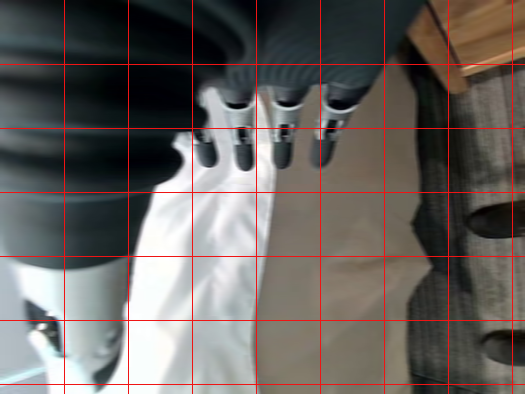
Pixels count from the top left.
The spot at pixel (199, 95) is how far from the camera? ~6.4 cm
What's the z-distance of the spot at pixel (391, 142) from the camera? ~40.1 cm
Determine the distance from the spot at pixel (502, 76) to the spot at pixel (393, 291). ~47.2 cm
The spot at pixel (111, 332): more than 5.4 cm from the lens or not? yes
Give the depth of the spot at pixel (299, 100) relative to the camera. ~12.6 cm
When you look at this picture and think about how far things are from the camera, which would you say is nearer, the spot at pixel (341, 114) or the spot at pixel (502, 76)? the spot at pixel (341, 114)
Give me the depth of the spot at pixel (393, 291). ~36.8 cm
